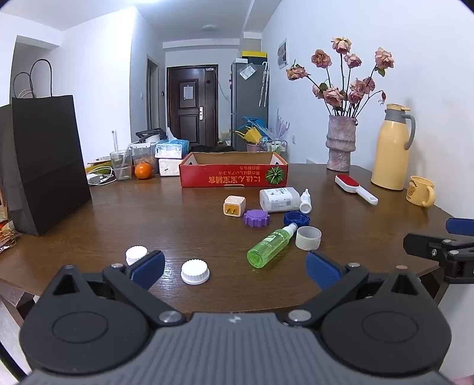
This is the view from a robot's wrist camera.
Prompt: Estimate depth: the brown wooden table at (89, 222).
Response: Looks like 44 cm.

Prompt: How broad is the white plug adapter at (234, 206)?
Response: I'd estimate 5 cm.

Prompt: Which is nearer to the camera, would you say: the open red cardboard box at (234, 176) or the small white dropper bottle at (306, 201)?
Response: That's the small white dropper bottle.

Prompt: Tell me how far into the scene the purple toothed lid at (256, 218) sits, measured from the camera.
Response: I'd estimate 44 cm.

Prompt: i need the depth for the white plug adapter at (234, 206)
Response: About 48 cm from the camera.

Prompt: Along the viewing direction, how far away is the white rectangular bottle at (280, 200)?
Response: Maybe 49 cm.

